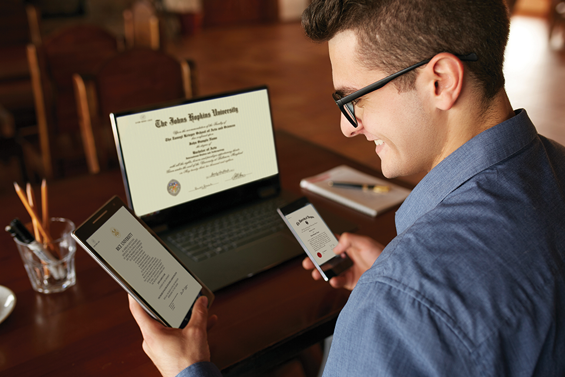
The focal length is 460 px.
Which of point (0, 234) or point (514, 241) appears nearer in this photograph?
point (514, 241)

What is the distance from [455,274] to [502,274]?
0.06m

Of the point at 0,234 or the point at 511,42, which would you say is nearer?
the point at 0,234

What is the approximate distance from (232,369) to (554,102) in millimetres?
4606

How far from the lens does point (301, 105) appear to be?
171 inches

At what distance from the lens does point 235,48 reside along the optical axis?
684cm

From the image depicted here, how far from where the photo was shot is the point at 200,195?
1.11 m

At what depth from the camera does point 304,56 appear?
6.20 meters

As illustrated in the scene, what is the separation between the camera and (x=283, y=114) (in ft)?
13.5

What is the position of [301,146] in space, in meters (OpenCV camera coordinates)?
(0.06, -0.14, 1.55)

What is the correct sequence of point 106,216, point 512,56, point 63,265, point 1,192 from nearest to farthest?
point 106,216 → point 63,265 → point 1,192 → point 512,56

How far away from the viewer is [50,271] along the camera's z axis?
89 centimetres

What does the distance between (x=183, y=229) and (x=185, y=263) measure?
0.15 meters

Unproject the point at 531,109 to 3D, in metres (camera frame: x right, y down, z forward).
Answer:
(2.26, -0.72, 4.16)

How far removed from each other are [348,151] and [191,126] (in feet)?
7.70

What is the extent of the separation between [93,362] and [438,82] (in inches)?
26.6

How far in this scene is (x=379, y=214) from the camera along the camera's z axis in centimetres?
114

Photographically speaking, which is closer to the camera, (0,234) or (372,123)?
(372,123)

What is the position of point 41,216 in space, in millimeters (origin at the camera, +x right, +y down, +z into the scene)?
(-606, 70, 1154)

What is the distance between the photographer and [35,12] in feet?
10.6

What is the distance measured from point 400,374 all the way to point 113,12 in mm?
6146

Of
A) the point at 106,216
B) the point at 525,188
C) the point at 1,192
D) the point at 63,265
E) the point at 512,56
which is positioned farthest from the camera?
the point at 512,56

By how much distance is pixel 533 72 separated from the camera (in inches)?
208
